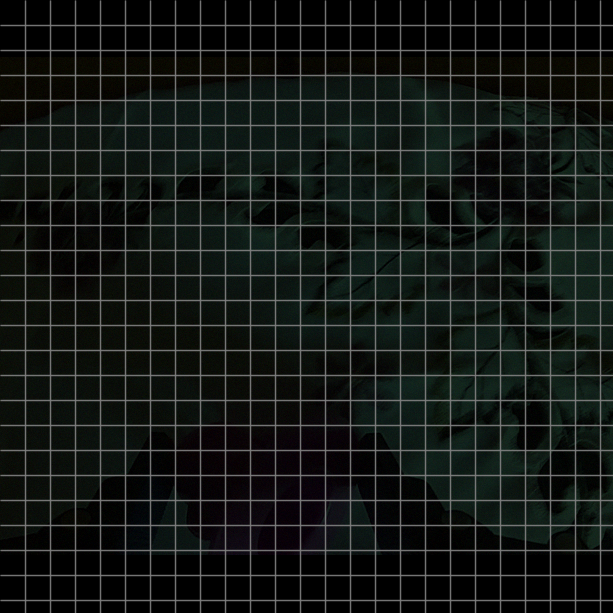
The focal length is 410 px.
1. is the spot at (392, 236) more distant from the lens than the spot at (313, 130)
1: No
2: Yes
1: No
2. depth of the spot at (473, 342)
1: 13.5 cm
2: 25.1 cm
1: 13.5 cm
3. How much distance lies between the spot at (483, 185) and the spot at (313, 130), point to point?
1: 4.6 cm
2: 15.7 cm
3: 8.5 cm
3: 8.5 cm
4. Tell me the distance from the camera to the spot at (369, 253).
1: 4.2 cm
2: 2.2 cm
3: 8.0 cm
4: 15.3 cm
4: 15.3 cm
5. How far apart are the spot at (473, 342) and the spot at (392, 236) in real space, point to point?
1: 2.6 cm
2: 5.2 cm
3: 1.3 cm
2: 5.2 cm
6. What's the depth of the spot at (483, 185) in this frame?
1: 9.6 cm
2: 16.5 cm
2: 16.5 cm
